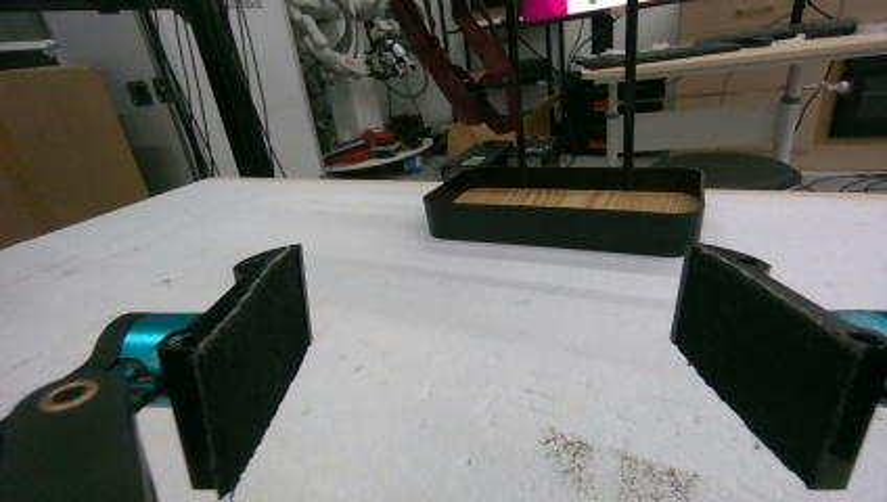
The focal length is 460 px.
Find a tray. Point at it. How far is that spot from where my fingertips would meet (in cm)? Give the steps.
Where the fingertips would meet: pixel (478, 285), depth ≈ 11.2 cm
Tray: pixel (641, 220), depth ≈ 28.2 cm
Ahead = object depth − fingertip depth = 28.2 − 11.2 = 17.0 cm
Right of the fingertips ≈ 11.5 cm
Down from the fingertips ≈ -2.8 cm
Straight-line distance = √(ahead² + right² + down²) = √(17.0² + 11.5² + (-2.8)²) = 20.7 cm
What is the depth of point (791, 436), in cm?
6.9
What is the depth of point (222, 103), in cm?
127.9
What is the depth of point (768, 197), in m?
0.350
